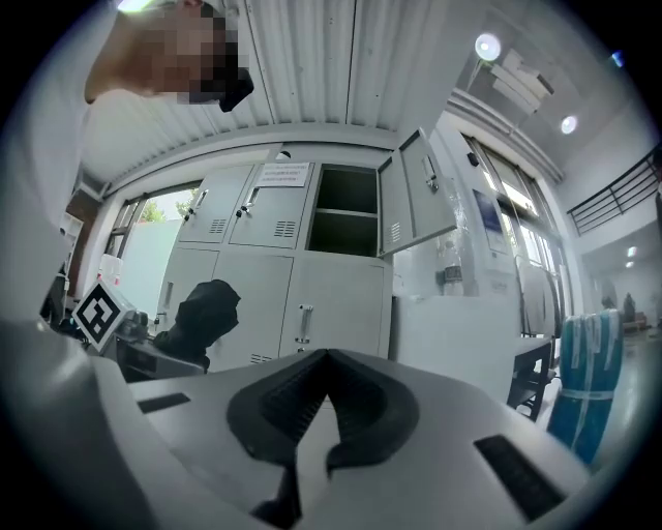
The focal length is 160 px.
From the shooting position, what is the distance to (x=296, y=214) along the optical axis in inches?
21.04

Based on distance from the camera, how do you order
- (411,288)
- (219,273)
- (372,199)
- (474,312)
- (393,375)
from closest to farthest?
(393,375), (474,312), (219,273), (411,288), (372,199)

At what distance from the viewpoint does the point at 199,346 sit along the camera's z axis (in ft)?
0.533

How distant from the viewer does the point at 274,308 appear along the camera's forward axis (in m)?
0.441

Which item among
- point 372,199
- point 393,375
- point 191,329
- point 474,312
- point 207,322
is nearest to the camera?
point 393,375

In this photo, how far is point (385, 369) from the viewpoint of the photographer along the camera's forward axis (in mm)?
76

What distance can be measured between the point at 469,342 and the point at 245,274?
0.647 metres

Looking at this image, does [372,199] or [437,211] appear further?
[372,199]

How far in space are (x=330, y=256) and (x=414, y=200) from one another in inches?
11.88

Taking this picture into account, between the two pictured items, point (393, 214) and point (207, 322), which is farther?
point (393, 214)

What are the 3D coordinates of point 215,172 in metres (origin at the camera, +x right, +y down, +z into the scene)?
(-0.587, -0.479, 0.615)

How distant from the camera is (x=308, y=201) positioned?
21.69 inches

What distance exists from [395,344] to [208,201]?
0.929 meters

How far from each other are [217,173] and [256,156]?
913mm

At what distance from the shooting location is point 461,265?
1.649 ft

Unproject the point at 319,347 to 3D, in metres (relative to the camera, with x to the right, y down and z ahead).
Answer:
(-0.035, 0.227, 0.411)

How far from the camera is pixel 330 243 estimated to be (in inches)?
33.74

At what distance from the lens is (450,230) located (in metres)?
0.283

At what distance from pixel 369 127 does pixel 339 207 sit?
1130 mm

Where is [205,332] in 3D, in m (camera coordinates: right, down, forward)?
(-0.175, 0.092, 0.173)

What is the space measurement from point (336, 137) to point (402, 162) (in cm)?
110.5

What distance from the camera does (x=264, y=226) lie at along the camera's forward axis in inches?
20.54

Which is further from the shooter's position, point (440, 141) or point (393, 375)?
point (440, 141)
